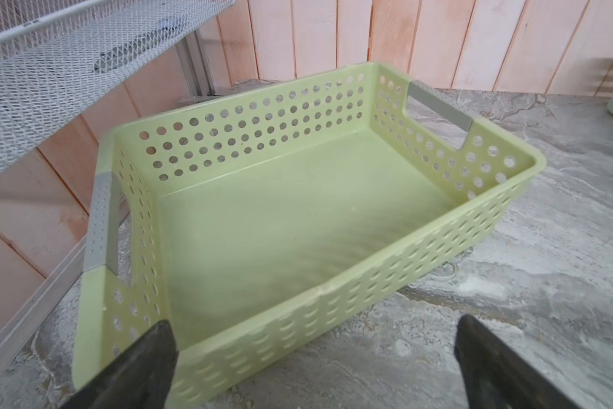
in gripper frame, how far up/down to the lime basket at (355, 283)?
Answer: 3.2 cm down
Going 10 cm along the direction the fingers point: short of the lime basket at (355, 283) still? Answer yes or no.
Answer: No
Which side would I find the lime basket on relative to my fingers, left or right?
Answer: Right
